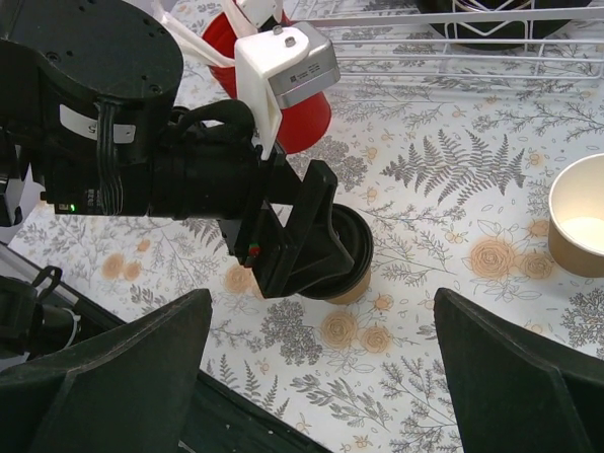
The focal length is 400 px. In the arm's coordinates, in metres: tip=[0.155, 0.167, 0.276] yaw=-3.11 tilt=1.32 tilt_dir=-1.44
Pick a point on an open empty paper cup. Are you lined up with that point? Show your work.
Open empty paper cup: pixel (596, 215)
Spot straight below the gripper: (419, 377)
Offset right in the image: about 0.177 m
Offset up in the image: about 0.136 m
Image right, in the arm's axes = (cos(yaw), sin(yaw)) = (cos(-3.11), sin(-3.11)) = (-1.000, -0.032)
Image up, in the arm's axes = (-sin(yaw), cos(yaw)) = (0.032, -1.000)
Move = offset right * image right + offset up * image up = 0.177 * (-1.000, -0.032) + 0.136 * (0.032, -1.000) = (-0.173, -0.142) m
Target = tip + move = (0.155, 0.167) + (-0.173, -0.142) = (-0.018, 0.025) m
Length of the move = sqrt((-0.173)^2 + (-0.142)^2) = 0.224 m
Lined up (within 0.02 m)? 0.224 >= 0.02, so no
